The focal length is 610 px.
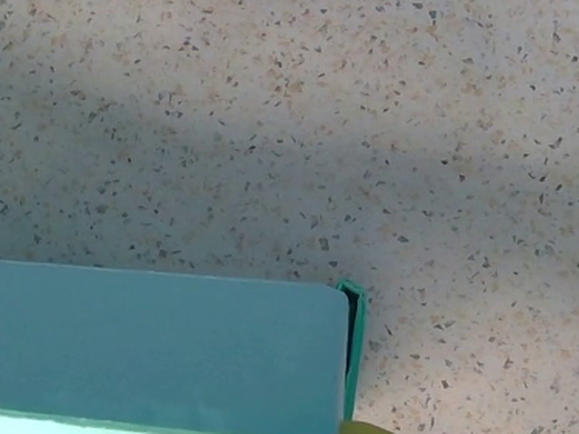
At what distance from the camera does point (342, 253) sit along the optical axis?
0.217 meters

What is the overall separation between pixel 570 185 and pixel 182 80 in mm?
149

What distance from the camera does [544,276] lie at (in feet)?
0.685

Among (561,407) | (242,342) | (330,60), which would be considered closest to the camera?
(242,342)

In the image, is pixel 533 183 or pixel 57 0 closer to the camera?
pixel 533 183

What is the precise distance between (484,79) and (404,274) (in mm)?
79

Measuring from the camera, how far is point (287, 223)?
0.220 metres

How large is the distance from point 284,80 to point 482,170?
8.1 cm

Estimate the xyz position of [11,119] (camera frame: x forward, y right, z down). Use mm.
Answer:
(237, -106, -37)

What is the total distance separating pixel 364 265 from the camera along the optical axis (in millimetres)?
215

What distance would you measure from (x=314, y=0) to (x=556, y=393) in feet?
0.556

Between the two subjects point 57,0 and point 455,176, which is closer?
point 455,176

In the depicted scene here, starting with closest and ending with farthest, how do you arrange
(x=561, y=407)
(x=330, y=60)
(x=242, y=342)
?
(x=242, y=342) → (x=561, y=407) → (x=330, y=60)

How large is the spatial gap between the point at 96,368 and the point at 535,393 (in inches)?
6.35

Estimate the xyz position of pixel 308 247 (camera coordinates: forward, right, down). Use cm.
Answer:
(21.8, 0.7, 1.1)

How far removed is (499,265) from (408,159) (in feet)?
0.165

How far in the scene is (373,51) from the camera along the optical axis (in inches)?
8.97

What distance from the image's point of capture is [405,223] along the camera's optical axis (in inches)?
8.52

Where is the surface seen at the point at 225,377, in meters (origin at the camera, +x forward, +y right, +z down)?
(0.096, -0.010, 0.025)

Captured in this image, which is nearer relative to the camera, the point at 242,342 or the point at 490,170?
the point at 242,342

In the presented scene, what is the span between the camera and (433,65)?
8.85 inches

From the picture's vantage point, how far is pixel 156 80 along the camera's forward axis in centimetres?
23.4

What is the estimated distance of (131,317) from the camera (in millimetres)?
105
